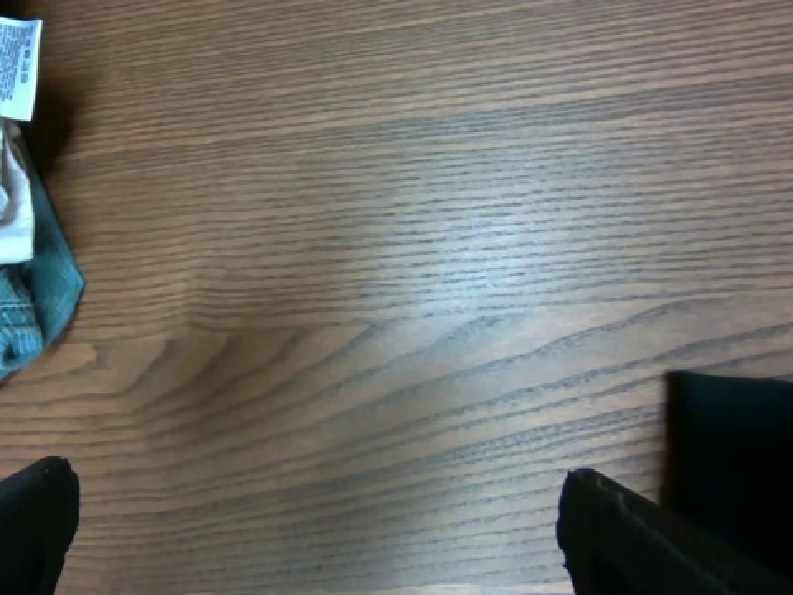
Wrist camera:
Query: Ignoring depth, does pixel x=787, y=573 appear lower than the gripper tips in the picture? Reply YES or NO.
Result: YES.
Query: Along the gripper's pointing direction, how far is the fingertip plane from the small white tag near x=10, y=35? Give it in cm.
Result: About 14.8 cm.
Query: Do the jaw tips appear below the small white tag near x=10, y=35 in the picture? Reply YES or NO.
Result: YES.
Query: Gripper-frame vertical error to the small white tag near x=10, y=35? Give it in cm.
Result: Up 7.3 cm.
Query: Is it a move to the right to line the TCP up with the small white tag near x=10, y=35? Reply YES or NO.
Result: NO
